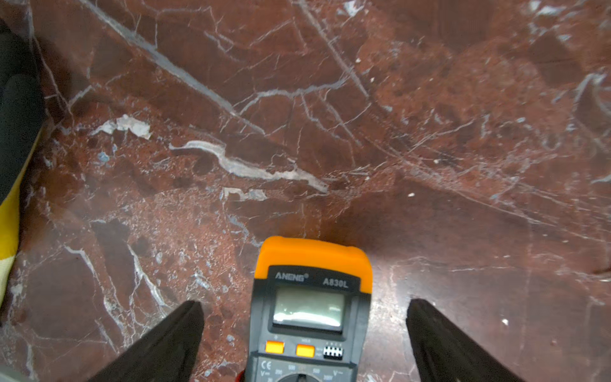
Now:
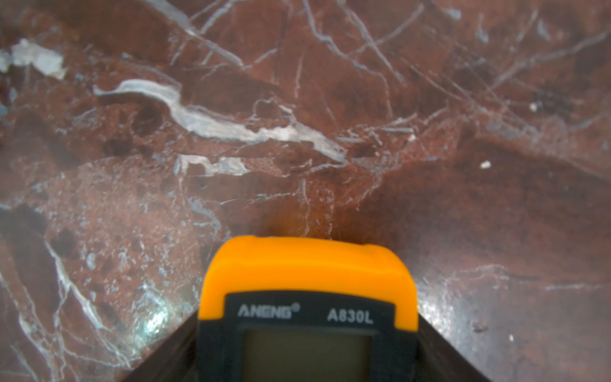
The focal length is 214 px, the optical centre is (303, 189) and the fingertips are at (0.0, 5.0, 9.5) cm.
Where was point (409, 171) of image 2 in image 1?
[366, 198]
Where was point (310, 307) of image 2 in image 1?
[314, 276]
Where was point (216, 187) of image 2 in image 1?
[247, 208]
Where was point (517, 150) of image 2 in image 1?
[429, 186]
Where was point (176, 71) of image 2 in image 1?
[223, 136]
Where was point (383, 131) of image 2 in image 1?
[350, 174]
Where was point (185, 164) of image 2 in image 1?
[227, 193]
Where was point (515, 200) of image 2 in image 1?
[429, 216]
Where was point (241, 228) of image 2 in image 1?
[262, 234]
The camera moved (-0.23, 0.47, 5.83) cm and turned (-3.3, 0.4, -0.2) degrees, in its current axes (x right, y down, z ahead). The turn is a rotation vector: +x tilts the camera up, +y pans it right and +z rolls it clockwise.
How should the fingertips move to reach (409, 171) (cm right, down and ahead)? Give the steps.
Same point in image 1: (366, 198)
Lens distortion: small
With the camera's turn undone = (366, 198) rotated by (3.3, -0.4, 0.2) degrees = (364, 186)
Disparity in x = 364 - 409 = -45 px
Pixels from centre = 364 - 303 = 61 px
Depth = (focal length * move right - pixels from centre * move ahead) / disparity = (214 * (-0.23) - 61 * 5.83) / (-45) = (-49.22 - 355.63) / (-45) = -404.85 / (-45) = 9.0 cm
Right of the camera = (x - centre x) * depth / focal length = (409 - 303) * 9.0 / 214 = 4.5 cm
Down from the camera = (y - centre y) * depth / focal length = (171 - 189) * 9.0 / 214 = -0.8 cm
From the fingertips = (right, down, depth) - fingertips = (4.5, -0.8, 9.0) - (0.0, 5.0, 9.5) = (4.5, -5.8, -0.5) cm
Between the fingers? no
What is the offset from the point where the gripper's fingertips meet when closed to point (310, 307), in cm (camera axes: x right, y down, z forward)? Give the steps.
Same point in image 1: (314, 276)
Lens distortion: small
With the camera's turn undone = (314, 276) rotated by (3.3, -0.4, 0.2) degrees = (312, 262)
Disparity in y = 262 - 307 = -45 px
Pixels from centre = 262 - 189 = 73 px
Depth = (focal length * move down - pixels from centre * move ahead) / disparity = (214 * 0.47 - 73 * 5.83) / (-45) = (100.58 - 425.59) / (-45) = -325.01 / (-45) = 7.2 cm
Right of the camera ≈ 0.2 cm
Down from the camera ≈ 3.7 cm
From the fingertips = (right, down, depth) - fingertips = (0.2, 3.7, 7.2) - (0.0, 5.0, 9.5) = (0.2, -1.3, -2.3) cm
Between the fingers? no
